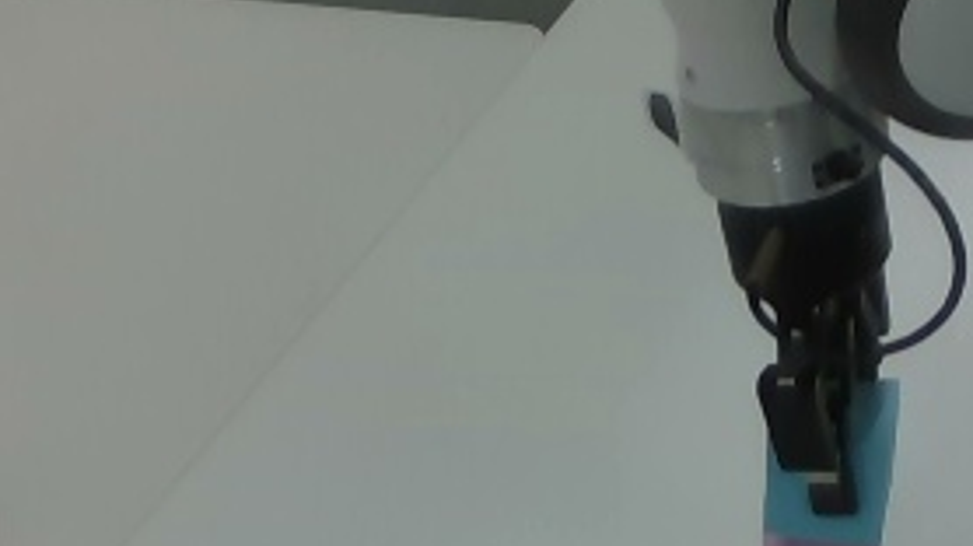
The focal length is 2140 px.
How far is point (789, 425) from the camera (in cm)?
97.3
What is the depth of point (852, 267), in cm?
95.3
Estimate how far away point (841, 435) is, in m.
1.00
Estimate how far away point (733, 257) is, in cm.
97.5
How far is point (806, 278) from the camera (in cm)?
95.3
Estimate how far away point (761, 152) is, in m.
0.91
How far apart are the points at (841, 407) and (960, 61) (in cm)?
24.5
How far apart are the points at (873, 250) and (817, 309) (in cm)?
3.6
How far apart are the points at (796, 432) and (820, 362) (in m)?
0.03
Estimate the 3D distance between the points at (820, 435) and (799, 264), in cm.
8.0
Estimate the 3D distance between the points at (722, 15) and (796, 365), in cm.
16.8
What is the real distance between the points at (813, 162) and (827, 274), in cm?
6.0
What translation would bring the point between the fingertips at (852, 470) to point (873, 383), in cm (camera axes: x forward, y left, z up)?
-0.2, -1.0, 4.3
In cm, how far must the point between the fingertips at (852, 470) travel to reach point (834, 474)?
5.2
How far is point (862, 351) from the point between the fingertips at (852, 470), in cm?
6.1
